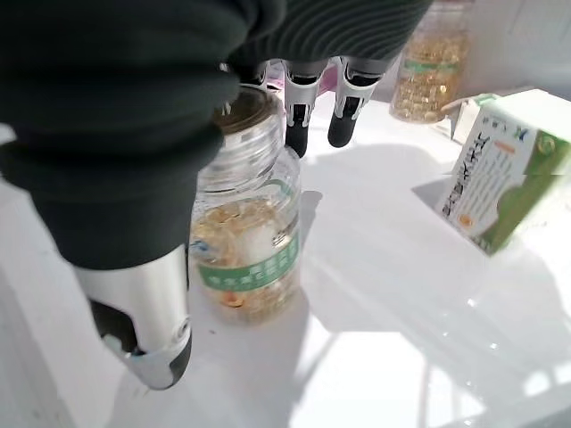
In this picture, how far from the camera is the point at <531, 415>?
~11 cm.

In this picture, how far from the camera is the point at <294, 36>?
~7 cm.

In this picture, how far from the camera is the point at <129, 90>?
~4 cm.

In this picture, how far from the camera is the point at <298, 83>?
~11 cm.

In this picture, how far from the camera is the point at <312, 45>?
~7 cm.

